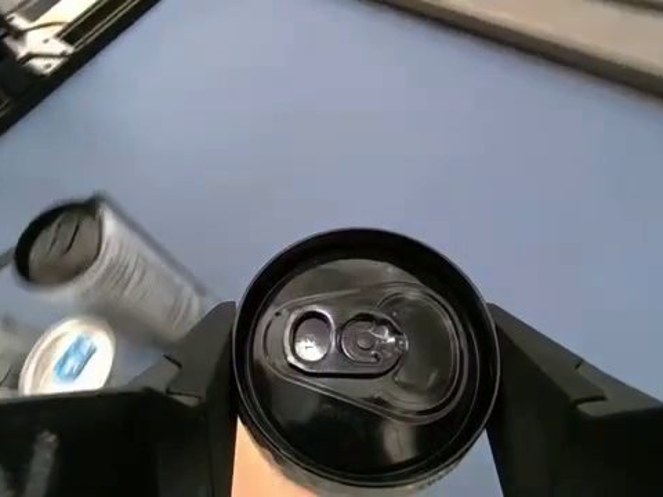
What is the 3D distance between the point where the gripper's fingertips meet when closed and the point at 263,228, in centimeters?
36.1

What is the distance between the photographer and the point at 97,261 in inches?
9.01

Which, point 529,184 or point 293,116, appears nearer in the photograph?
point 529,184

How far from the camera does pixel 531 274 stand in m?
0.388

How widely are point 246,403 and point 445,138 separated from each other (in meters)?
0.438

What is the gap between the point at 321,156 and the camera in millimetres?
492

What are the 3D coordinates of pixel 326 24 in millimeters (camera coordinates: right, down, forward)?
(-7, -305, 602)

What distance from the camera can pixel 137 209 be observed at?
0.500 metres

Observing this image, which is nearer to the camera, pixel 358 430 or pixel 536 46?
pixel 358 430

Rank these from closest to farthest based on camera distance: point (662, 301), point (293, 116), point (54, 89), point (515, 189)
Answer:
1. point (662, 301)
2. point (515, 189)
3. point (293, 116)
4. point (54, 89)

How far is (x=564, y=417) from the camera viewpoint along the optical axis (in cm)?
6.9

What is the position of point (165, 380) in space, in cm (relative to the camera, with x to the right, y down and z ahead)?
(-2.5, 2.0, 6.6)

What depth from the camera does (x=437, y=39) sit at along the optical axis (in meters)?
0.550

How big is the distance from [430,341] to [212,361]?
0.045m

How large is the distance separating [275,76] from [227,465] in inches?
21.70

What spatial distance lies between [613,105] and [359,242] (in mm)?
474

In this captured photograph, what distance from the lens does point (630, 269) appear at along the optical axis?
0.375m

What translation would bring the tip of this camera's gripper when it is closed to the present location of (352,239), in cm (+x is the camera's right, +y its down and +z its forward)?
(-0.3, -2.1, -0.6)

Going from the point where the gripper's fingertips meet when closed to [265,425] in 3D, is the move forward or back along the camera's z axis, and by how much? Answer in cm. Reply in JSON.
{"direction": "back", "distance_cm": 2.3}

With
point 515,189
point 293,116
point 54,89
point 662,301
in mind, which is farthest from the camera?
point 54,89

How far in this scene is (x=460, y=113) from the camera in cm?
48.8

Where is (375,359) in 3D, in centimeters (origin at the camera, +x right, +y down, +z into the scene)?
(0.9, 2.3, 9.2)

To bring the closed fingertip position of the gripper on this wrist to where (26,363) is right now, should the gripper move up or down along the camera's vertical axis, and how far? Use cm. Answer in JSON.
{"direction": "down", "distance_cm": 4.3}

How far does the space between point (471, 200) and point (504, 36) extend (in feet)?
0.745

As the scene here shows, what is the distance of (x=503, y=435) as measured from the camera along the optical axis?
87mm

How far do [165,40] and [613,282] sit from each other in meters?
0.644

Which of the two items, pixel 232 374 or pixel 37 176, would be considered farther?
pixel 37 176
